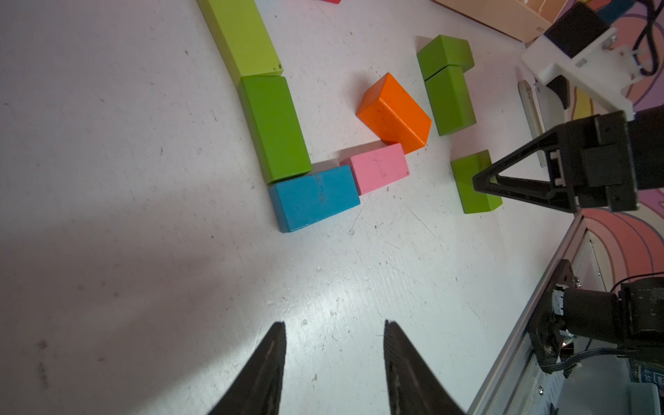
Input: how wide is the pink block at (x=377, y=167), more than 2.2 inches? (Y/N)
Output: N
Input: What's the camera's distance to the orange block at (x=395, y=113)? Use a full sentence.
Output: The camera is separated from the orange block at (x=395, y=113) by 7.3 inches.
Input: Estimate the camera's range to the pink block at (x=377, y=167). Use a full sentence.
Output: The distance from the camera to the pink block at (x=377, y=167) is 7.3 inches.
